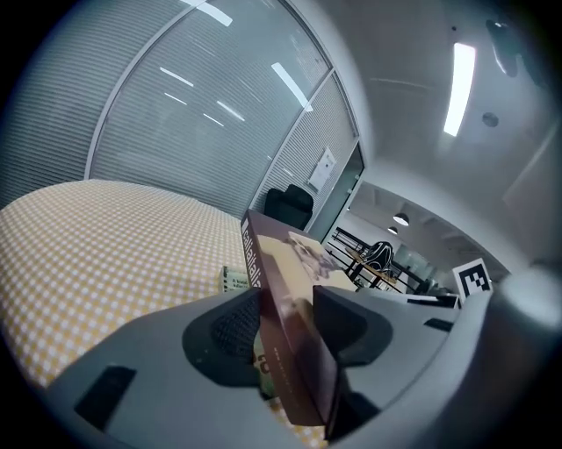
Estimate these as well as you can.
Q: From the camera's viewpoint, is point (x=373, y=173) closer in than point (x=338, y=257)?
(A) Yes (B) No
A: (A)
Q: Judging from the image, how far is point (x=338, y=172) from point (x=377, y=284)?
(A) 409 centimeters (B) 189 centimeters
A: (B)
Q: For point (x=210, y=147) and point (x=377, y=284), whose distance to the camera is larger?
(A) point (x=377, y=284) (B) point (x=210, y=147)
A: (A)
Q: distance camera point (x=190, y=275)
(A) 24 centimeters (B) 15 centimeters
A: (A)
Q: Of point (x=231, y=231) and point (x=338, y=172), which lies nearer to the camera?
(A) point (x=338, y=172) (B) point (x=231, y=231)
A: (B)
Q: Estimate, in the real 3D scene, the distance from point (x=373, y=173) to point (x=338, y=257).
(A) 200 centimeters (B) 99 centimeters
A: (A)
